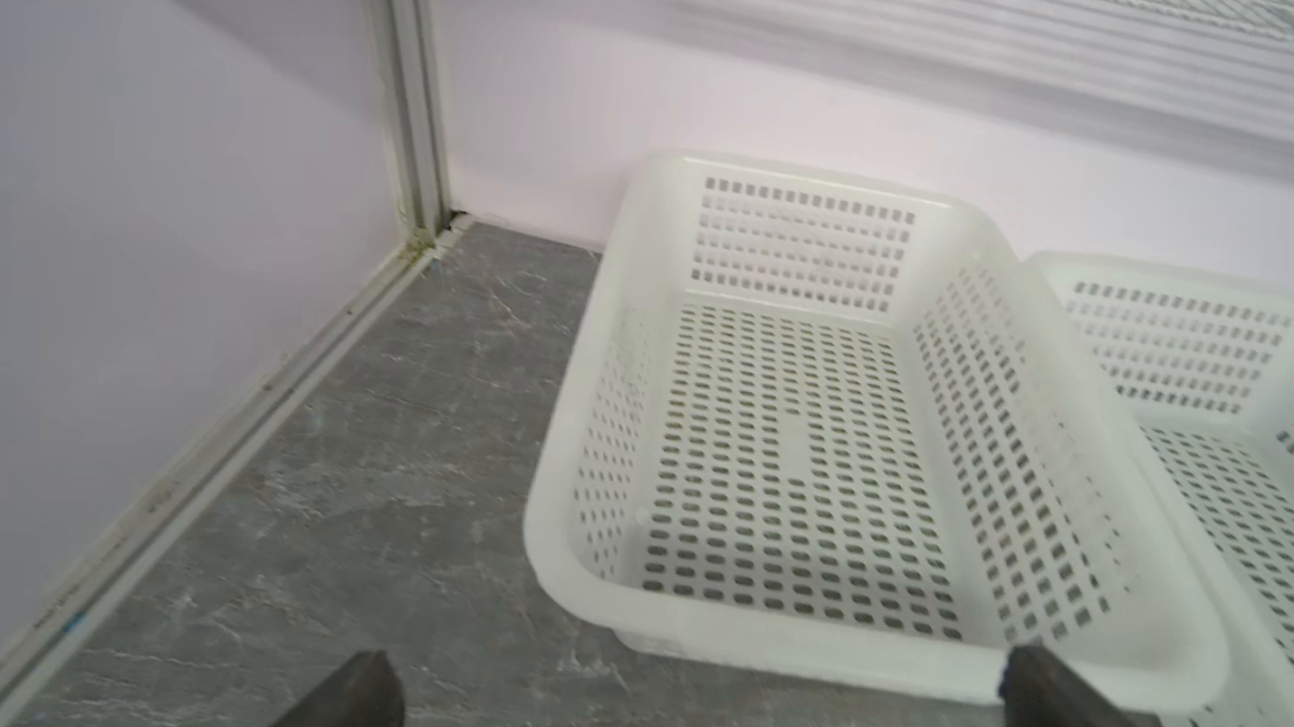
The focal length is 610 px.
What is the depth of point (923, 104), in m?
0.454
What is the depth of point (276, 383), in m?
0.421
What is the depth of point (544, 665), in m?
0.286
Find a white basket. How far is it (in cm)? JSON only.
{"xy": [843, 490], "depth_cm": 37.7}
